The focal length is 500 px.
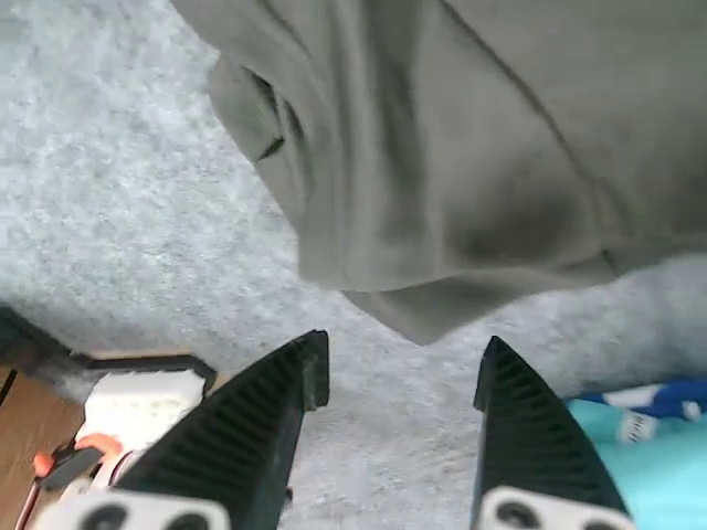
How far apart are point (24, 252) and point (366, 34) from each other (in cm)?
17.1

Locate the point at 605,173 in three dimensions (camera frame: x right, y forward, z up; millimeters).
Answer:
(75, 155, 29)

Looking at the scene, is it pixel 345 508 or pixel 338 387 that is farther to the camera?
pixel 345 508

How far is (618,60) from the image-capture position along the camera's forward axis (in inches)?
5.38

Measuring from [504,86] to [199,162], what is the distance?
10.4 centimetres

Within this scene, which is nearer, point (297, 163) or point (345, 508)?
point (297, 163)

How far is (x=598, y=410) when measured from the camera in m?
0.193

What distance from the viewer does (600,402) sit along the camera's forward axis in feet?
0.674

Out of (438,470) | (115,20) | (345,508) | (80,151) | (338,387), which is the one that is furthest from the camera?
(345,508)

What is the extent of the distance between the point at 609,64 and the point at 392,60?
0.196ft

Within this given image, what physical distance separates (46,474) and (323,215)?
0.213 meters

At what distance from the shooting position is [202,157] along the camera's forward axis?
0.565ft

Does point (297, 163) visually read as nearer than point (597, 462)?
No

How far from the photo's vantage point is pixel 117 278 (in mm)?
213

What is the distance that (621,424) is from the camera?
0.609 feet

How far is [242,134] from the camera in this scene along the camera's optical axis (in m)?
0.165

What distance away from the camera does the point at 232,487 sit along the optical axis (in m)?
0.082

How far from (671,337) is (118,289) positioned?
0.225 m

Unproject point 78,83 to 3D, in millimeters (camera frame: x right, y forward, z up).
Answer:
(-93, 163, 59)

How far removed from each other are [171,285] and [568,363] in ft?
0.551

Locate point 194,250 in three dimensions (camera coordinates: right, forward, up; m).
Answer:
(-0.067, 0.198, 0.006)

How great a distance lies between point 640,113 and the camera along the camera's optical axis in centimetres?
14.4

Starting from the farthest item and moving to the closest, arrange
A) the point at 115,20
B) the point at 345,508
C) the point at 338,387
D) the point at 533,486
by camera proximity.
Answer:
the point at 345,508
the point at 338,387
the point at 115,20
the point at 533,486
